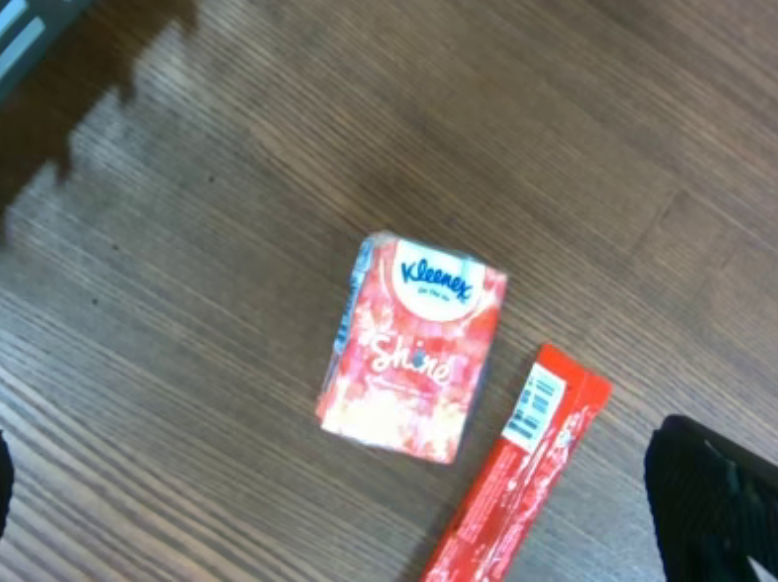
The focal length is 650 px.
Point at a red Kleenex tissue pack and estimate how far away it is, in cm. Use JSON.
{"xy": [424, 301], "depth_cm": 23.5}
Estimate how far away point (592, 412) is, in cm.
27.3
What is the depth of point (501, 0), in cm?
27.5
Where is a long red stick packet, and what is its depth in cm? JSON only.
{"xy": [565, 392], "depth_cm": 27.1}
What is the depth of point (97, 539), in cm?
24.5
